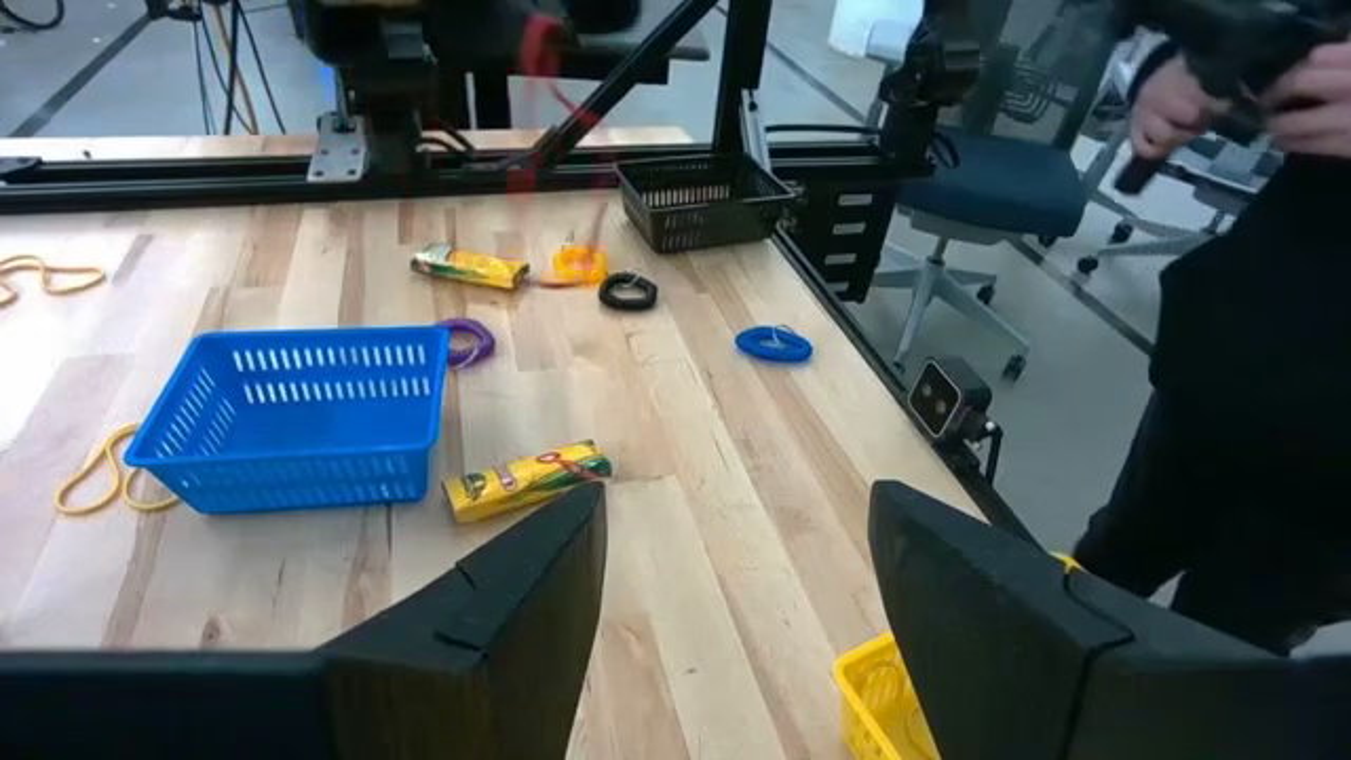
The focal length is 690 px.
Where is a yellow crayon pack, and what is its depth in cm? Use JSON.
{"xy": [499, 488], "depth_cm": 39.6}
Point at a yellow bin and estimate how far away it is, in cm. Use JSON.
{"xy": [870, 704], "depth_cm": 30.0}
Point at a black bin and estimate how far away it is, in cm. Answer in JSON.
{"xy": [706, 201], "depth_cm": 69.5}
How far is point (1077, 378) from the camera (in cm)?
202.1
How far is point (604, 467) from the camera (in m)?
0.422
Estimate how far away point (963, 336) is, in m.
2.117
